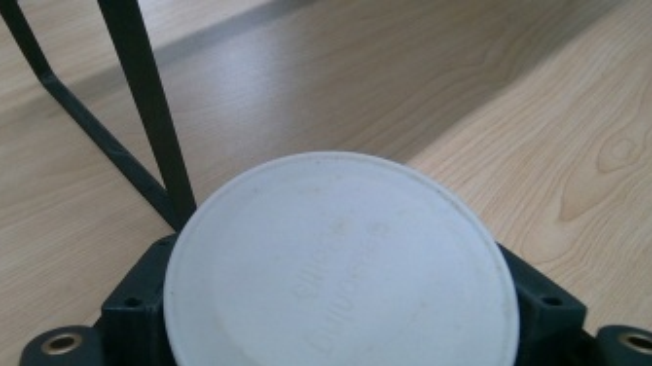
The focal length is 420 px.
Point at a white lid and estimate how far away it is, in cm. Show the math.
Location: (341, 306)
Opposite edges: (166, 309), (516, 309)
Span in pixels = 516 - 166 = 350 px
Physical span ~ 6.1 cm
Distance from the camera = focal length * physical span / span in pixels = 420 * 6.1 / 350 = 7.3 cm
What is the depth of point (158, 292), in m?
0.078
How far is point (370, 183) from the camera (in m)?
0.088
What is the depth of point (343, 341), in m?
0.071
